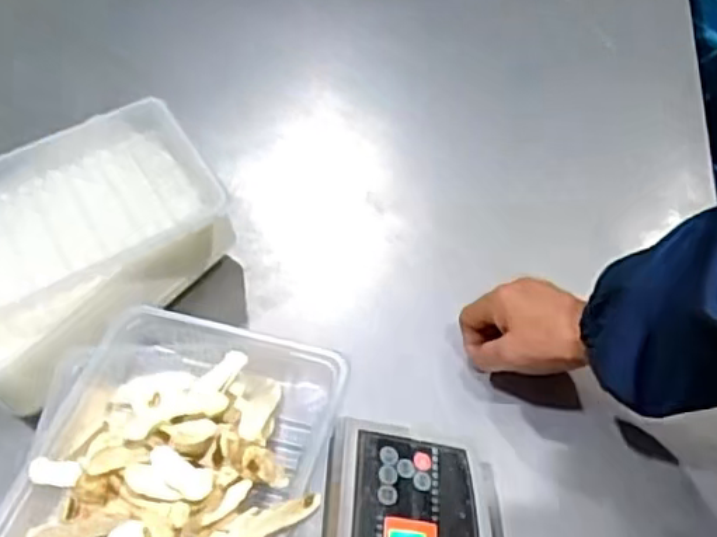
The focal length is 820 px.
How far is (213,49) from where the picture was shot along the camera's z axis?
2.907 feet

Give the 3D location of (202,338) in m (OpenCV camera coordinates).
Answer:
(-0.092, 0.042, 0.501)

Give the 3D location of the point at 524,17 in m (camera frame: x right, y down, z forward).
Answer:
(0.181, -0.274, 0.878)

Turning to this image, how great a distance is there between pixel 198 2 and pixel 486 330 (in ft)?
1.69

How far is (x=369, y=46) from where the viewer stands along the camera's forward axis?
0.86m

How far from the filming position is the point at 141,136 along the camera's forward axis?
2.189 feet

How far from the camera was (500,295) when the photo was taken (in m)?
0.57

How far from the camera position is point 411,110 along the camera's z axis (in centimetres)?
82.4

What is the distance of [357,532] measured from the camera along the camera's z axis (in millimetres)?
485

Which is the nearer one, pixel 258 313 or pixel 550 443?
pixel 550 443

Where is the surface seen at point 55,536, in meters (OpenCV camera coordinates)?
(-0.147, 0.131, 0.419)

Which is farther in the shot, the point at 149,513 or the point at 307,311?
the point at 307,311

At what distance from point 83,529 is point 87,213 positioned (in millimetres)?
285

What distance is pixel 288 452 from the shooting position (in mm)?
465

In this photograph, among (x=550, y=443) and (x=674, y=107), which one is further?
(x=674, y=107)

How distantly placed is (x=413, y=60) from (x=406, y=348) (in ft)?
1.15

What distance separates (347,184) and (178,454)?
0.35m

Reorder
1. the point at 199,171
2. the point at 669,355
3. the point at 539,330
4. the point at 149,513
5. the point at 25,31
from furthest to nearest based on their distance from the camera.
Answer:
the point at 25,31 > the point at 199,171 > the point at 539,330 > the point at 669,355 > the point at 149,513

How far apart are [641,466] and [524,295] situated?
0.14 meters

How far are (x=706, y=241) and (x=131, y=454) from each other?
338mm

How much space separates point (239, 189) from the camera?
724mm

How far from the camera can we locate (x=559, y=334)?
53.5 cm

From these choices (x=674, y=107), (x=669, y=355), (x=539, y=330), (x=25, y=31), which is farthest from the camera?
(x=25, y=31)
